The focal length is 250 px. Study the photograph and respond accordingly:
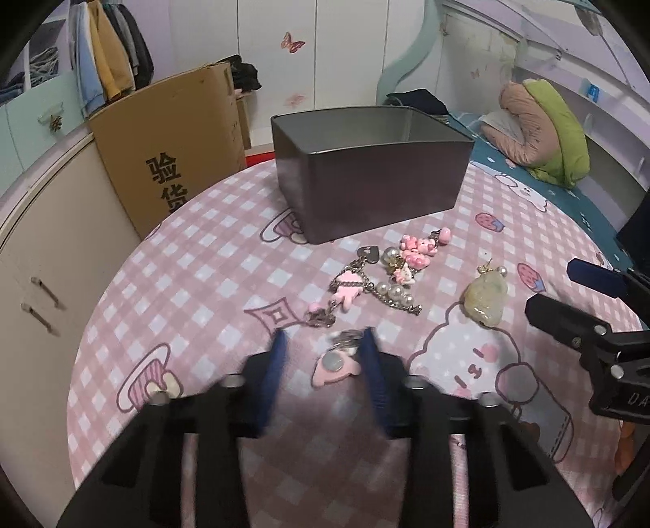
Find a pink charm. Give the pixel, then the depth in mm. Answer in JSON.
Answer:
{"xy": [335, 366], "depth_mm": 121}

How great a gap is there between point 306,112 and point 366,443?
0.23m

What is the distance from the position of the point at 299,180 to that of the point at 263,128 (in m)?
1.37

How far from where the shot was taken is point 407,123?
21.9 centimetres

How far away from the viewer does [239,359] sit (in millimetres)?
122

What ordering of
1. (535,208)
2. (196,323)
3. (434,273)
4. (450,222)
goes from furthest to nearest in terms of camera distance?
1. (535,208)
2. (450,222)
3. (434,273)
4. (196,323)

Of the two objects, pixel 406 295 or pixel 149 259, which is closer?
pixel 406 295

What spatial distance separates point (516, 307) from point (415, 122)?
196 millimetres

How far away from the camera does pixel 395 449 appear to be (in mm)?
93

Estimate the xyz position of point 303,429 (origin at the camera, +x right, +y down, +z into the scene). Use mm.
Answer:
(-11, 73, 100)

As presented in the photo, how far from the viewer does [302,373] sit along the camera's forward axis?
119mm

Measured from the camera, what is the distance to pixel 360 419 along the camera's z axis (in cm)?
10.3

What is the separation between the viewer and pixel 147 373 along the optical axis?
112mm

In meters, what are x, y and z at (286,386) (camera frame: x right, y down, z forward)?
(-0.020, 0.056, 0.114)

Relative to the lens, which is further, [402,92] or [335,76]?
[402,92]

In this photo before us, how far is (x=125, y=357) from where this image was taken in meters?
0.12

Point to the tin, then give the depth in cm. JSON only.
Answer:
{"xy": [366, 191], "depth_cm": 15.5}

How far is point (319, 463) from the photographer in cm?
9.0

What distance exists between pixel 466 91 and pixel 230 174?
1.68m

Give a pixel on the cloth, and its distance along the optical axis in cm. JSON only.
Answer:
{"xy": [183, 264], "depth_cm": 16.5}
